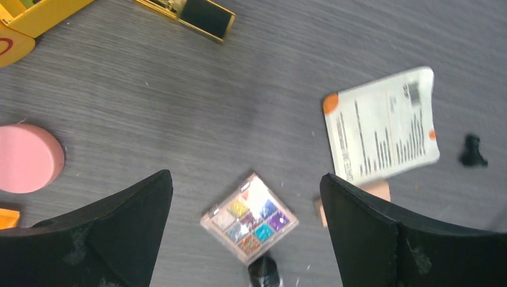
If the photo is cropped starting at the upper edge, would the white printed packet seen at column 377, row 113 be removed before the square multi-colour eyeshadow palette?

yes

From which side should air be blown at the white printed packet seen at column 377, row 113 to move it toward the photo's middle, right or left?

right

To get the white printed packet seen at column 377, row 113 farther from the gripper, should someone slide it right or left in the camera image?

right

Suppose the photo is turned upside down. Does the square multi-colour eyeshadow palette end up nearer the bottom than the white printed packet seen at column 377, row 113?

no

